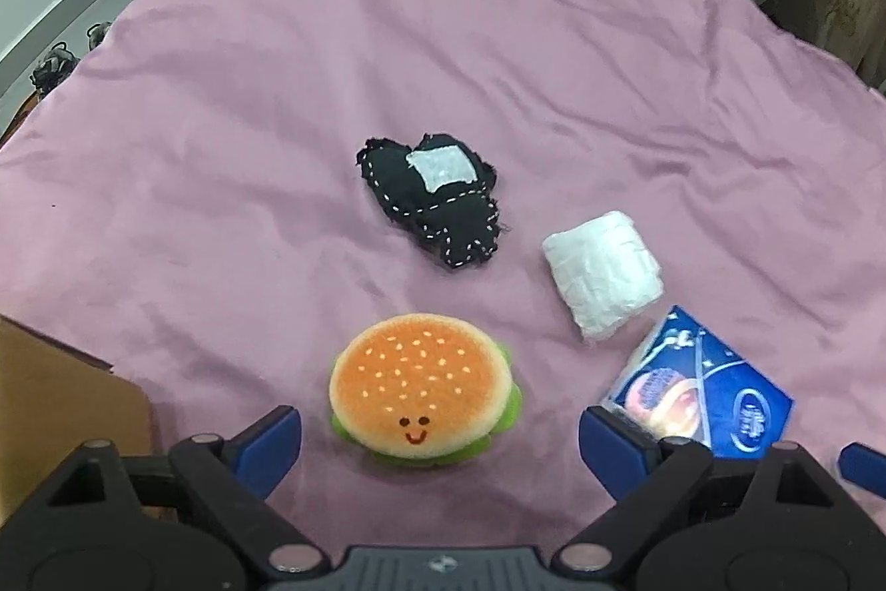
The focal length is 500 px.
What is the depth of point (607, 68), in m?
0.261
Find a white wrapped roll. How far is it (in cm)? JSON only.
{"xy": [603, 273], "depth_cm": 18.1}
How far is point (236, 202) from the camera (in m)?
0.206
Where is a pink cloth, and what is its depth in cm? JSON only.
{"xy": [312, 116], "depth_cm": 22.8}
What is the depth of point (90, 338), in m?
0.176
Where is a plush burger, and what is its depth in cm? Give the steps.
Position in the image: (422, 386)
Edge pixels: (424, 314), (424, 463)
Span in the image = 463 - 314 = 149 px
Actual span: about 4.9 cm
Distance = focal length * actual span / span in the image = 500 * 4.9 / 149 = 16.4 cm
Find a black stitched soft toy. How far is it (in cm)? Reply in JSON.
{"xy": [434, 200], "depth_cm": 19.6}
